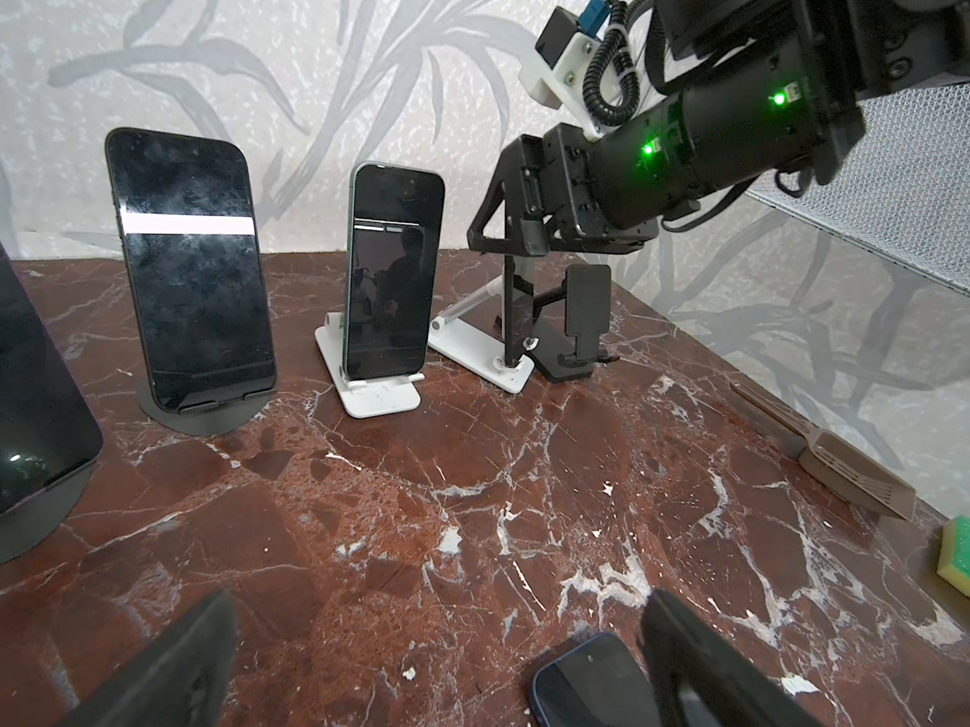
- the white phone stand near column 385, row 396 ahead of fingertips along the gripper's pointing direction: 0.24 meters
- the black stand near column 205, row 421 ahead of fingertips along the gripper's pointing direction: 0.18 meters
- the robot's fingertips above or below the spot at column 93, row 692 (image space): Above
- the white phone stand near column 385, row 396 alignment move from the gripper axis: Left 0.04 meters; down 0.09 meters
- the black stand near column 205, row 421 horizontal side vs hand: Left
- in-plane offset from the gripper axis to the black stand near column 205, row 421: Left 0.16 meters; down 0.07 meters
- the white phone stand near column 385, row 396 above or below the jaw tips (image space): Above
